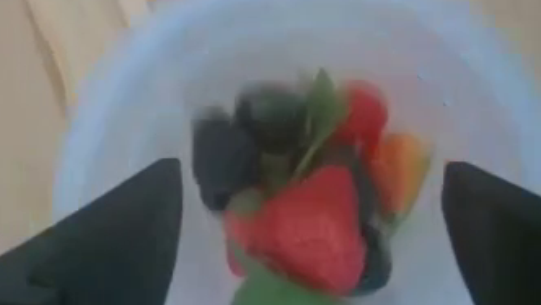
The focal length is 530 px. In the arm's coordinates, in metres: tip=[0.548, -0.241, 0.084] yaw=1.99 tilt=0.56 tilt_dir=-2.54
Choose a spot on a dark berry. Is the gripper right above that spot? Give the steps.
Dark berry: pixel (269, 105)
Going straight down, the gripper lands at: (310, 201)
Error right in the image ≈ -0.010 m
Error up in the image ≈ 0.024 m
Image right, in the arm's axes = (cos(yaw), sin(yaw)) = (cos(1.99), sin(1.99)) = (-0.407, 0.913)
Image up, in the arm's axes = (-sin(yaw), cos(yaw)) = (-0.913, -0.407)
Move = error right × image right + error up × image up = -0.010 × (-0.407, 0.913) + 0.024 × (-0.913, -0.407) = (-0.018, -0.019) m
New position = tip + move = (0.548, -0.241) + (-0.018, -0.019) = (0.530, -0.260) m
Length of the move = √((-0.018)² + (-0.019)²) = 0.026 m
Lined up (within 0.02 m)? 0.026 ≥ 0.02, so no
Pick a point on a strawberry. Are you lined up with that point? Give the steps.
Strawberry: pixel (360, 137)
Going straight down, the gripper lands at: (310, 201)
Error right in the image ≈ 0.013 m
Error up in the image ≈ 0.016 m
Image right, in the arm's axes = (cos(yaw), sin(yaw)) = (cos(1.99), sin(1.99)) = (-0.407, 0.913)
Image up, in the arm's axes = (-sin(yaw), cos(yaw)) = (-0.913, -0.407)
Move = error right × image right + error up × image up = 0.013 × (-0.407, 0.913) + 0.016 × (-0.913, -0.407) = (-0.020, 0.005) m
New position = tip + move = (0.548, -0.241) + (-0.020, 0.005) = (0.528, -0.236) m
Length of the move = √((-0.020)² + 0.005²) = 0.021 m
Lined up (within 0.02 m)? 0.021 ≥ 0.02, so no
